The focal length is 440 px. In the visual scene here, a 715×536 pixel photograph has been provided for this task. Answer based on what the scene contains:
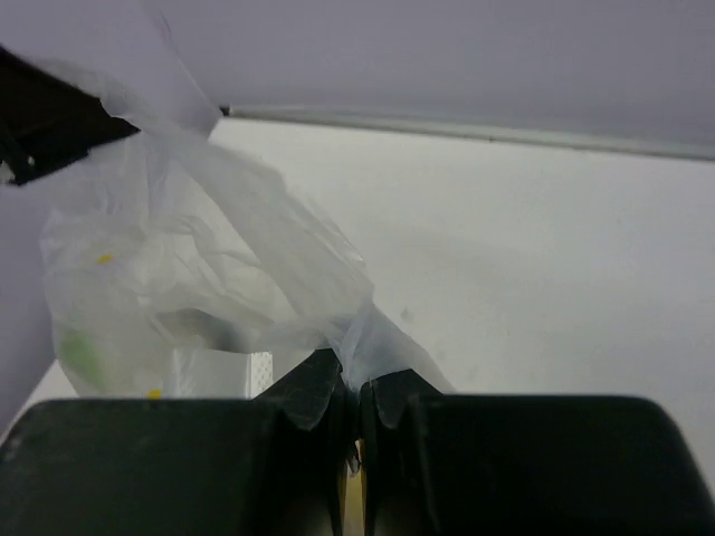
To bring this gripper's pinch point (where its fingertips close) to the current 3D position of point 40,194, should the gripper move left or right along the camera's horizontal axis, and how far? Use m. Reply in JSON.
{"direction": "left", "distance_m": 0.445}

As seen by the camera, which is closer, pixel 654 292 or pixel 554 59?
pixel 654 292

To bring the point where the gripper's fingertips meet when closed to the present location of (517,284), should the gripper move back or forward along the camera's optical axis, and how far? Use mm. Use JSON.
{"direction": "forward", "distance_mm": 304}

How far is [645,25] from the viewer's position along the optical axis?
0.404 metres

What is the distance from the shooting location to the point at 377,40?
554 millimetres

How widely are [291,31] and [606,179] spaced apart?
1.461 ft

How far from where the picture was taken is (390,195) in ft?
1.854

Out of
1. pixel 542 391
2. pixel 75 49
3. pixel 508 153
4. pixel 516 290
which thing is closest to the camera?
pixel 542 391

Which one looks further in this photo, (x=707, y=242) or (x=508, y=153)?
(x=508, y=153)

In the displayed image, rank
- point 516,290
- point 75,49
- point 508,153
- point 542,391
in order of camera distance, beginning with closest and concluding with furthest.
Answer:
point 542,391 < point 516,290 < point 508,153 < point 75,49

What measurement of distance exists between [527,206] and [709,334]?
0.206 metres

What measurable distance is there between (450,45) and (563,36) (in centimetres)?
12.4

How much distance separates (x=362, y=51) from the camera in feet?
1.904

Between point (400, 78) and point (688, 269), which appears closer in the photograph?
point (688, 269)

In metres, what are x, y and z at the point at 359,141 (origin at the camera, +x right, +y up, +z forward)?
(0.008, 0.180, 0.634)

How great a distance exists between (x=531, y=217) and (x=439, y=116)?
0.682ft

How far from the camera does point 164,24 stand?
694mm

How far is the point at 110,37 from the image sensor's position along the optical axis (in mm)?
646

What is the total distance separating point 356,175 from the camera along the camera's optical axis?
0.603 m

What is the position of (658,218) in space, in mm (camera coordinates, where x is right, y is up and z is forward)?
(306, 48, 437)

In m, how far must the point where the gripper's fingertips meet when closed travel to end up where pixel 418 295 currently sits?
0.343

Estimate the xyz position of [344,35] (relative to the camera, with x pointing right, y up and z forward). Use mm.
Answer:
(-11, 299, 566)

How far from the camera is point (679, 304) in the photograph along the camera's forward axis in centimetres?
39.3

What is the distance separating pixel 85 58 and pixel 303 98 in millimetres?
319

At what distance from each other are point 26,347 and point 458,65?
0.728 m

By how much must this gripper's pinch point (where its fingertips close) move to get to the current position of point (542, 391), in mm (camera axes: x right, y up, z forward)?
(171, -93, 248)

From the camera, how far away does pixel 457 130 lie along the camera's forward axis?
0.582 m
